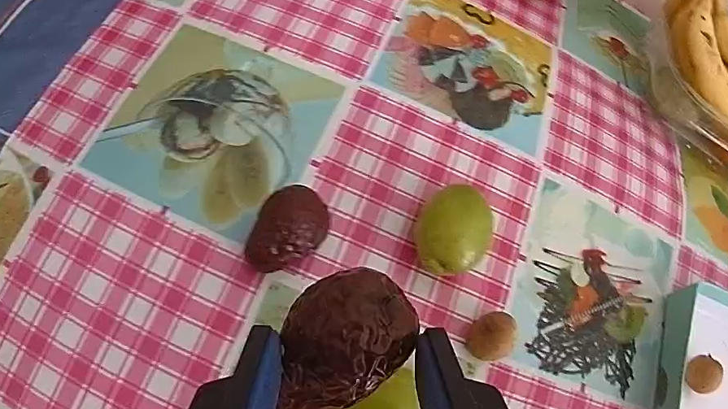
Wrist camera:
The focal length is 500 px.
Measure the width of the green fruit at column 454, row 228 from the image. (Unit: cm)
4.3 cm.
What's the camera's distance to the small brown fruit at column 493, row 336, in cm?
22.8 cm.
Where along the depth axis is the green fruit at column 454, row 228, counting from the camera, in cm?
23.2 cm.
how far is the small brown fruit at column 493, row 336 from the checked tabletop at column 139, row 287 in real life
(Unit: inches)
6.8 in.
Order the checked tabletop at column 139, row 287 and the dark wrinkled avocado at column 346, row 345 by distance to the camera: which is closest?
The dark wrinkled avocado.
